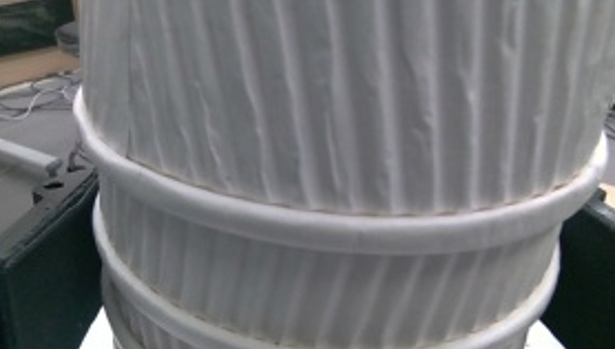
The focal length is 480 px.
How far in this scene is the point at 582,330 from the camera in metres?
0.086

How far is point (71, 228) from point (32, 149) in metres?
1.775

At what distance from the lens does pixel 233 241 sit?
0.150 feet

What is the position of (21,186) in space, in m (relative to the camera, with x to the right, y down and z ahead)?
(-0.956, 0.040, 1.510)

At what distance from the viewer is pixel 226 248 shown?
0.046 metres

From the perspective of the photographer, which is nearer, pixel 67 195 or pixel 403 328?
pixel 403 328

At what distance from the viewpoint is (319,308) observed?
0.047 m

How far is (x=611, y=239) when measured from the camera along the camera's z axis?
8.1 centimetres

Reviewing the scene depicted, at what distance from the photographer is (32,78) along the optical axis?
236.4cm

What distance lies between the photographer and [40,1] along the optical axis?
2.333 meters

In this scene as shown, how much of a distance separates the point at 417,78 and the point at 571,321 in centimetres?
6.9

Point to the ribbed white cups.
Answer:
[339, 255]

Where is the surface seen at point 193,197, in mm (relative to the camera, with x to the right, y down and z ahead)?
(-11, 2, 45)

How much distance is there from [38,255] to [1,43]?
8.687 ft

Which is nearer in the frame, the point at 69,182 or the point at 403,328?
the point at 403,328

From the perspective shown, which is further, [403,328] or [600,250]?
[600,250]

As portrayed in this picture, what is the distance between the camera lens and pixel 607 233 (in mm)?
81
